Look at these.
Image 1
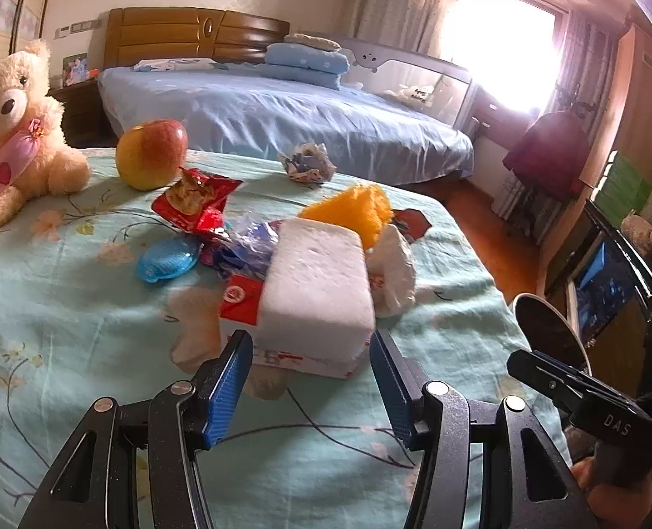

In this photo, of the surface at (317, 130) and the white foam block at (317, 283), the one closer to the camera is the white foam block at (317, 283).
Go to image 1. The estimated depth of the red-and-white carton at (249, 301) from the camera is 5.5 inches.
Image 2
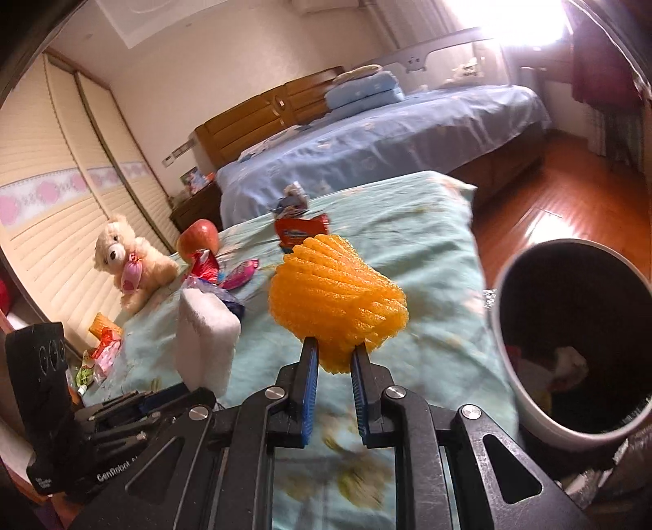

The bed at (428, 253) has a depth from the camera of 8.3 inches.
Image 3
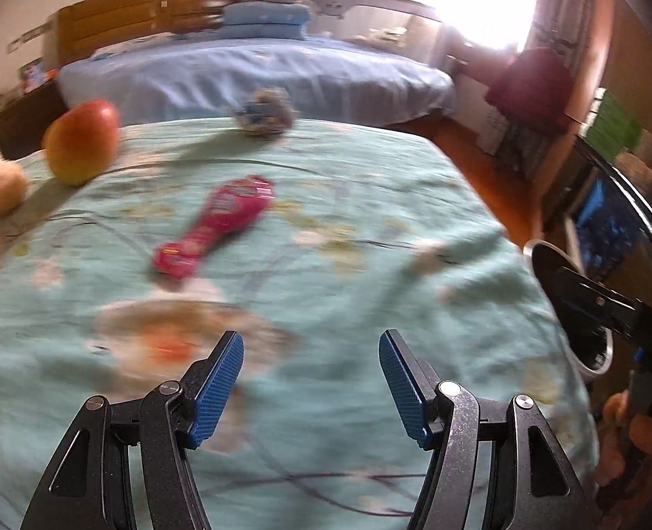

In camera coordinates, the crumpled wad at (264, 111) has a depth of 10.2 inches.
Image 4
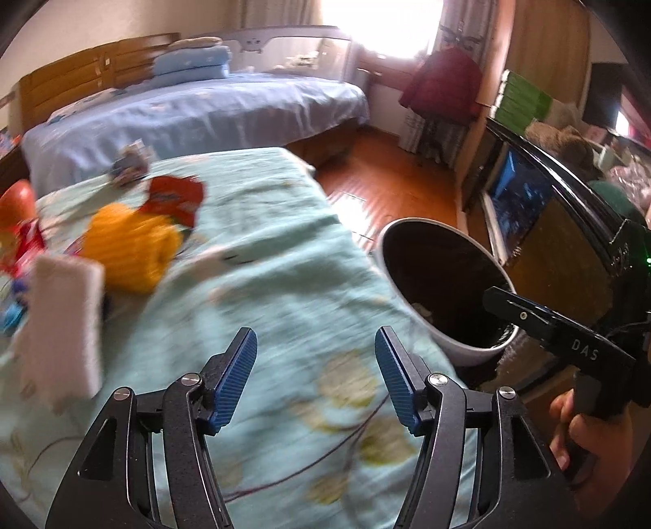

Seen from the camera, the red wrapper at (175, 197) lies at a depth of 7.1 inches.
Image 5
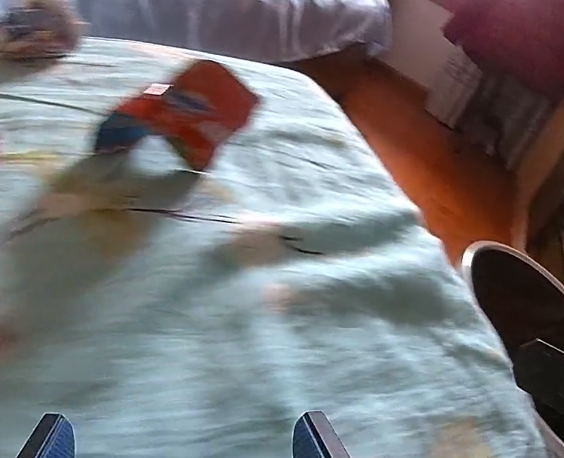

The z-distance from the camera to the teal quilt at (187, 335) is 6.2 inches.
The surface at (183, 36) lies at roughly 26.7 inches from the camera.
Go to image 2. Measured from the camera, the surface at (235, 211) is 23.2 inches away.
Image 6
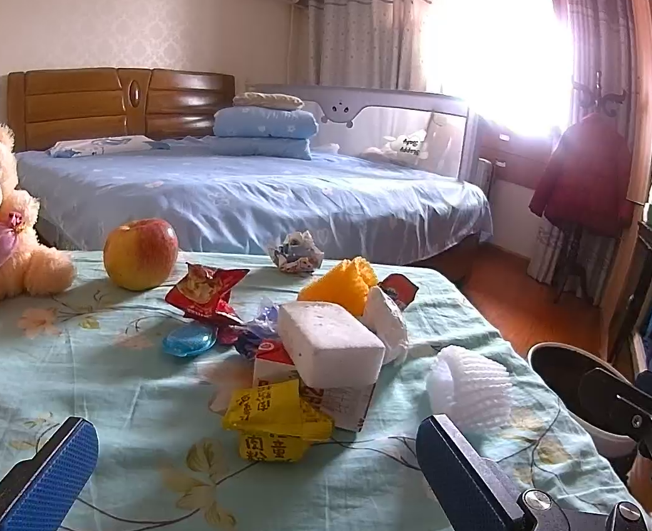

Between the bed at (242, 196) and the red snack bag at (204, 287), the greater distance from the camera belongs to the bed.
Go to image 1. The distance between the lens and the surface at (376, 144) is 28.6 inches.
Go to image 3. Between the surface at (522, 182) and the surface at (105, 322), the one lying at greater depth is the surface at (522, 182).
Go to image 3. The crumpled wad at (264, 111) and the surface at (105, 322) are 9.9 inches apart.
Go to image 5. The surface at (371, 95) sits 83.5 inches from the camera.
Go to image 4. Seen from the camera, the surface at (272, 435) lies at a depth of 4.4 inches.
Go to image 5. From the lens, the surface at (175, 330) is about 6.2 inches away.
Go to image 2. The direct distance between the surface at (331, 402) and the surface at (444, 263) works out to 5.6 inches.
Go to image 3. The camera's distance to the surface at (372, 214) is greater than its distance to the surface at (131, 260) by 2.7 inches.
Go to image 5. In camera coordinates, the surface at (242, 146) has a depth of 10.7 inches.
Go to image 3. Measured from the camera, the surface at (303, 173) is 9.3 inches away.
